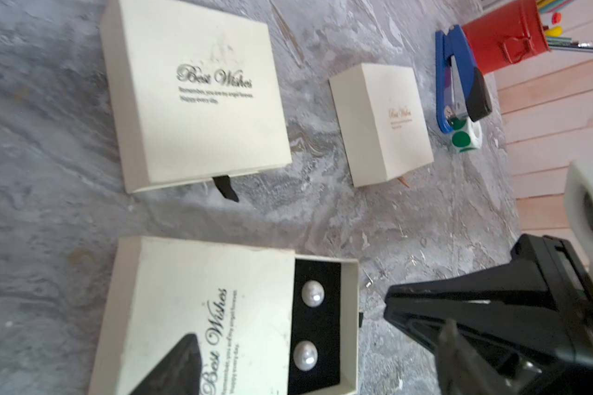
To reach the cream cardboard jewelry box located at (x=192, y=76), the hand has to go left.
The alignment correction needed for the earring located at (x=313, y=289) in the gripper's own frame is 0.003 m to the left and 0.058 m down.
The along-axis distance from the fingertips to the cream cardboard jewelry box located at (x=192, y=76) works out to 0.085 m.
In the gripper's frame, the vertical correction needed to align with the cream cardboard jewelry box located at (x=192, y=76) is 0.057 m up.
